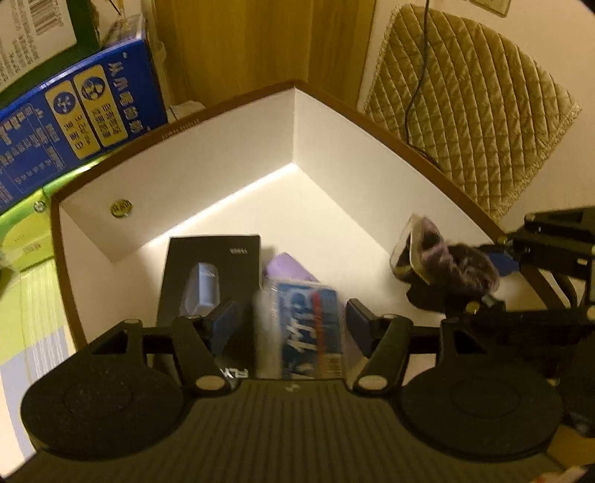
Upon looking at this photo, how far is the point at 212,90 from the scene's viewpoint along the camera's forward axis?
43.9 centimetres

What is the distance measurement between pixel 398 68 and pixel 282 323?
572 mm

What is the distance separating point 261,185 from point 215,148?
8.4 centimetres

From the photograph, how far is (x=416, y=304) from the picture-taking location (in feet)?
0.497

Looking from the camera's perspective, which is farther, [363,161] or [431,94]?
[431,94]

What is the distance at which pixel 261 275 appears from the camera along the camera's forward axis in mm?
214

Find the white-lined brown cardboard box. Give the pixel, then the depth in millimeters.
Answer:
(208, 156), 242 millimeters

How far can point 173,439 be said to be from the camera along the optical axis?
39 millimetres

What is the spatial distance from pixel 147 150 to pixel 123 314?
0.139 meters

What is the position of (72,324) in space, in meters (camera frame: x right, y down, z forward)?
(-0.119, 0.048, 0.109)

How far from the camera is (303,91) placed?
0.242 m

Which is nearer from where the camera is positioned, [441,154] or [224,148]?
[224,148]

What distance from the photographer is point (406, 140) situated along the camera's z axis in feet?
1.878

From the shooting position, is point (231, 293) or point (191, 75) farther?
point (191, 75)

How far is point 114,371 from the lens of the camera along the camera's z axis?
0.056 m

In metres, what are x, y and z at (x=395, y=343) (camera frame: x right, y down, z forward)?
(0.034, 0.034, 0.081)

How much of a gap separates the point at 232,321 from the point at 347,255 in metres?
0.166

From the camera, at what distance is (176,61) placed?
35.4 cm
